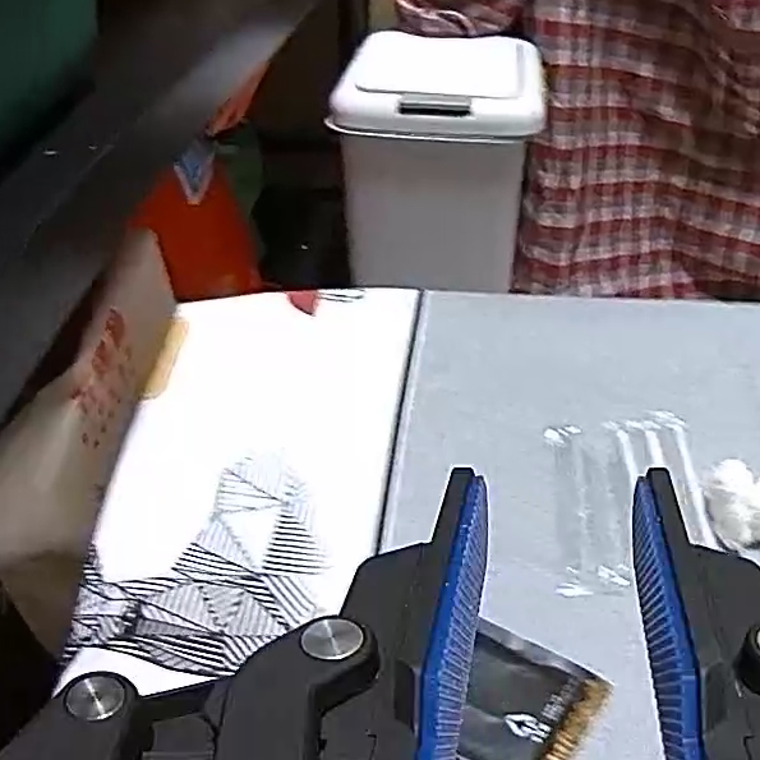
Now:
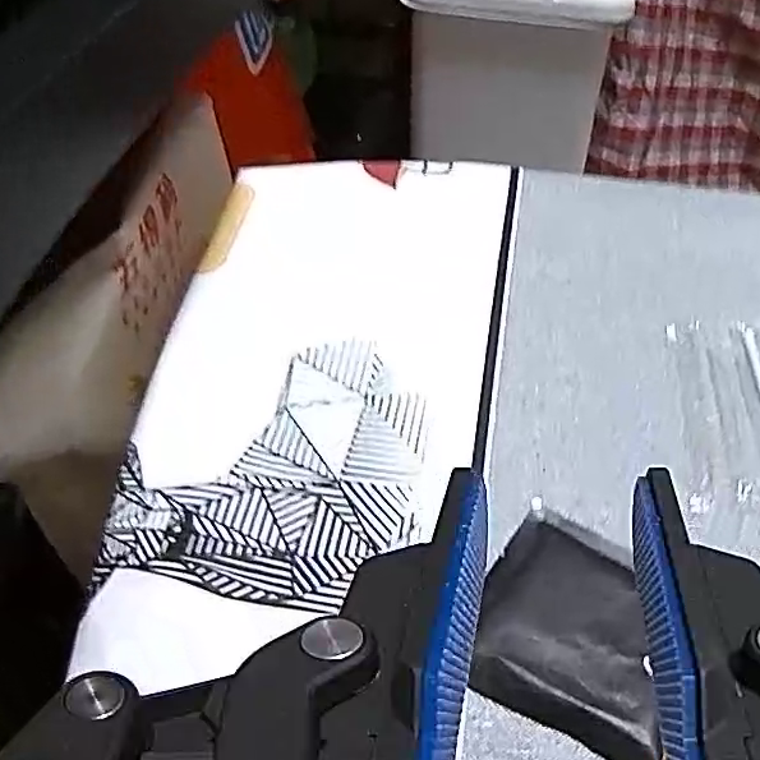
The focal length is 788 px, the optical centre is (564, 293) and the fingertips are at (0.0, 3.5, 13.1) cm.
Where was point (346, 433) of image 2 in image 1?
[268, 535]
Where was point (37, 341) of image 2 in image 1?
[11, 461]
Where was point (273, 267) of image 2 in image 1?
[209, 390]
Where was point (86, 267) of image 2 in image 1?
[49, 396]
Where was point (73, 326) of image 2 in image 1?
[41, 446]
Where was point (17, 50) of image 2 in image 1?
out of view
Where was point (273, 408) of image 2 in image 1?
[208, 513]
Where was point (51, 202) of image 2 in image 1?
[22, 348]
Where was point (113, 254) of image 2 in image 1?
[71, 384]
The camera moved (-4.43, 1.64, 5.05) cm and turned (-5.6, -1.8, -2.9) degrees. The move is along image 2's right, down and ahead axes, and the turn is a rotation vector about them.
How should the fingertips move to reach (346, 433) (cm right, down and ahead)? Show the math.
Same point in image 1: (268, 535)
Lens distortion: too large to triangulate
Depth: about 27.9 cm
Right of the camera: about -8.0 cm
Down from the camera: about 5.2 cm
From the fingertips = (right, down, depth) - fingertips = (-8.0, 5.2, 27.9) - (0.0, 3.5, 13.1) = (-8.0, 1.7, 14.8) cm
Between the fingers? no
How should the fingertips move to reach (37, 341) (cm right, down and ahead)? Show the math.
Same point in image 1: (11, 461)
Lens distortion: too large to triangulate
Depth: about 25.3 cm
Right of the camera: about -20.2 cm
Down from the camera: about 1.9 cm
From the fingertips = (right, down, depth) - fingertips = (-20.2, 1.9, 25.3) - (0.0, 3.5, 13.1) = (-20.2, -1.6, 12.2) cm
Between the fingers? no
